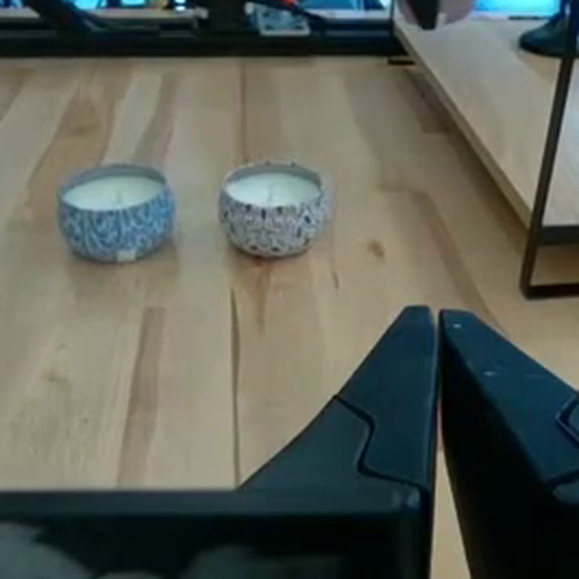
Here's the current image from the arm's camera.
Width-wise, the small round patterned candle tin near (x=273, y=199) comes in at 6 cm.
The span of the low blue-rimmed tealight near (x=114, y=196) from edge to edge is 6 cm.
